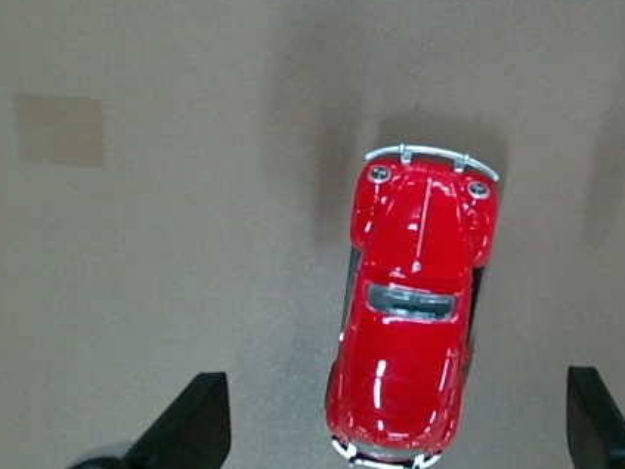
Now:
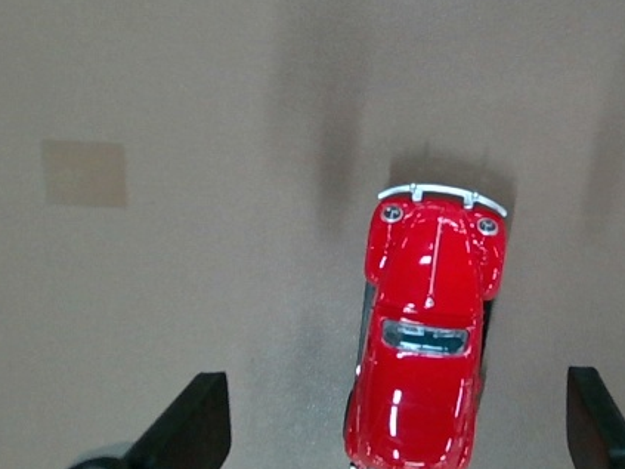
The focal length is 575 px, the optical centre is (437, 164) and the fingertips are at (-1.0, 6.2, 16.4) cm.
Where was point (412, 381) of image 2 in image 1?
[397, 348]
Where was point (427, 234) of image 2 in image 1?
[416, 198]
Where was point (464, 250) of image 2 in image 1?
[454, 216]
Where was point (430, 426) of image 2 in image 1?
[415, 397]
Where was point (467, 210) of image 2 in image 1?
[458, 174]
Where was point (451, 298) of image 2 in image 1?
[439, 262]
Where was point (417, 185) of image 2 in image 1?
[406, 146]
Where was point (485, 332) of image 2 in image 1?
[474, 301]
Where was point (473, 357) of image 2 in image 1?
[461, 324]
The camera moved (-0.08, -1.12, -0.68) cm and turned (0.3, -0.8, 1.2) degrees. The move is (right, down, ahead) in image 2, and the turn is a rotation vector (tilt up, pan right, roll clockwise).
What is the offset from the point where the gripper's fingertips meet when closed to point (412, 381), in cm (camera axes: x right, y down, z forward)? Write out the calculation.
In image 1: (397, 348)
Lens distortion: small
Corrected for the turn = (397, 348) rotated by (-0.3, 0.8, -1.2) degrees = (409, 352)
Parallax in y = 352 - 381 = -29 px
Pixels from centre = 352 - 164 = 188 px
Depth = (focal length × move down - pixels from centre × move ahead) / parallax = (575 × (-1.12) - 188 × (-0.68)) / (-29) = (-644 - (-127.84)) / (-29) = -516.16 / (-29) = 17.8 cm
Right of the camera = (x - centre x) × depth / focal length = (412 - 437) × 17.8 / 575 = -0.8 cm
Down from the camera = (y - centre y) × depth / focal length = (381 - 164) × 17.8 / 575 = 6.7 cm
From the fingertips = (right, down, depth) - fingertips = (-0.8, 6.7, 17.8) - (-1.0, 6.2, 16.4) = (0.2, 0.5, 1.4) cm
Between the fingers? maybe
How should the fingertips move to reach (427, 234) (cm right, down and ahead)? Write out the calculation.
In image 1: (416, 198)
Lens distortion: small
Corrected for the turn = (416, 198) rotated by (-0.3, 0.8, -1.2) degrees = (425, 201)
Parallax in y = 201 - 234 = -33 px
Pixels from centre = 201 - 164 = 37 px
Depth = (focal length × move down - pixels from centre × move ahead) / parallax = (575 × (-1.12) - 37 × (-0.68)) / (-33) = (-644 - (-25.16)) / (-33) = -618.84 / (-33) = 18.8 cm
Right of the camera = (x - centre x) × depth / focal length = (427 - 437) × 18.8 / 575 = -0.3 cm
Down from the camera = (y - centre y) × depth / focal length = (234 - 164) × 18.8 / 575 = 2.3 cm
From the fingertips = (right, down, depth) - fingertips = (-0.3, 2.3, 18.8) - (-1.0, 6.2, 16.4) = (0.7, -3.9, 2.4) cm
Between the fingers? no
